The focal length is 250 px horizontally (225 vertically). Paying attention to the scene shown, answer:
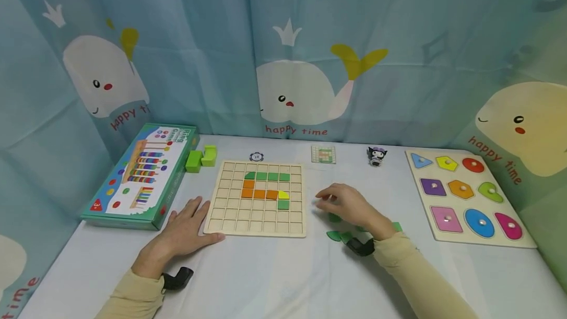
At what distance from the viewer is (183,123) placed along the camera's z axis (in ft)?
2.318

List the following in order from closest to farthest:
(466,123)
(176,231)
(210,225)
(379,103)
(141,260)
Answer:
(141,260) → (176,231) → (210,225) → (379,103) → (466,123)

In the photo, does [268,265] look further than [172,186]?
No

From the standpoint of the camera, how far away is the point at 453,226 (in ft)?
1.858

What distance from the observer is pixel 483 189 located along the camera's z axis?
646mm

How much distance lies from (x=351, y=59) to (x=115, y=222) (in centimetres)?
61.8

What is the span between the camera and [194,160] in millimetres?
647

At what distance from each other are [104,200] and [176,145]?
0.207 meters

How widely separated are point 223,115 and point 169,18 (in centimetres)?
26.9

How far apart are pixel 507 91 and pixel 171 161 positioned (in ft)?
2.689

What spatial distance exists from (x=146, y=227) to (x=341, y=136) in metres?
0.559

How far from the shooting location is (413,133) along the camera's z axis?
72.4 centimetres

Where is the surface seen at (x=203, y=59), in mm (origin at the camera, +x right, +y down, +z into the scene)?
(-173, -241, 539)

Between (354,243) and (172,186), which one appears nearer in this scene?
(354,243)

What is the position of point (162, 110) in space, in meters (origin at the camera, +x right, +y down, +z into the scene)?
(-0.331, -0.151, 0.682)

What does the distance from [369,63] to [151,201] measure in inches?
22.27

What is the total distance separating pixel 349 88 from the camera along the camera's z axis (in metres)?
0.584

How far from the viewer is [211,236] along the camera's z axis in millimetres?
513

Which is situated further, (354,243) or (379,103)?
(379,103)

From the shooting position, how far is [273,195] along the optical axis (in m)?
0.604

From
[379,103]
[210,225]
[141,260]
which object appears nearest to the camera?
[141,260]

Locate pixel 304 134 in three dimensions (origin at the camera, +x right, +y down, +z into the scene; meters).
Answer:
(0.061, -0.080, 0.720)

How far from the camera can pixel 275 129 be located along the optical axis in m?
0.710
